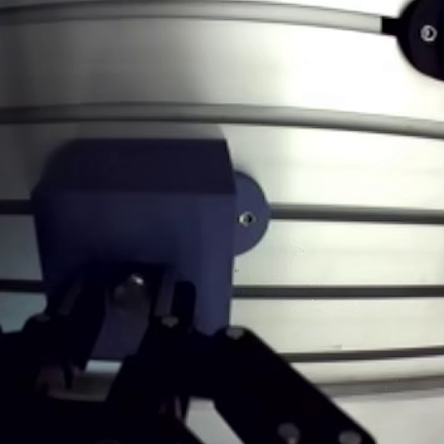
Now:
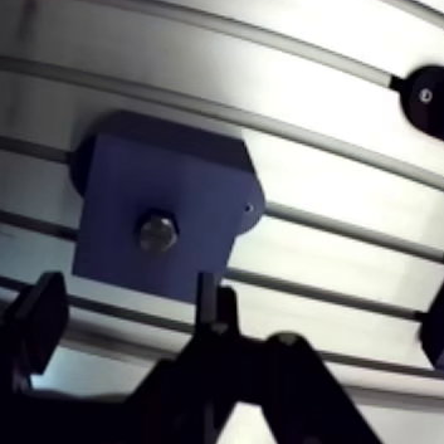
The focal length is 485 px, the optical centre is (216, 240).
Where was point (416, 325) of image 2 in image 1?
out of view
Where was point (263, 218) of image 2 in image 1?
[271, 223]
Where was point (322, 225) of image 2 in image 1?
[339, 214]
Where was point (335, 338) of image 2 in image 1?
[380, 335]
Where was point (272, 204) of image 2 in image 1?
[277, 205]
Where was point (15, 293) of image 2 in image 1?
hidden
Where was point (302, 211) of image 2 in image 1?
[311, 204]
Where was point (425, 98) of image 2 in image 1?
[429, 37]
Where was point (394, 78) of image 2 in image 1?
[385, 20]
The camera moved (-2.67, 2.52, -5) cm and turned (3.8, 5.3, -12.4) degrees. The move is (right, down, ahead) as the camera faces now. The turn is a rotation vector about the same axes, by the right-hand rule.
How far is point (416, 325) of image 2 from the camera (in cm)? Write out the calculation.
Same point in image 1: out of view, so can't triangulate
Depth by eye: about 34.1 cm
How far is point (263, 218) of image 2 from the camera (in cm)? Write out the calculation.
Same point in image 1: (271, 223)
Lens distortion: small
With the camera's turn undone = (271, 223) rotated by (-3.8, -5.3, 12.4) degrees = (225, 262)
Disparity in y = 262 - 218 = 44 px
Pixels from centre = 262 - 240 = 22 px
Depth = (focal length * move down - pixels from centre * move ahead) / disparity = (485 * 2.52 - 22 * (-5)) / 44 = (1222.2 - (-110)) / 44 = 1332.2 / 44 = 30.3 cm
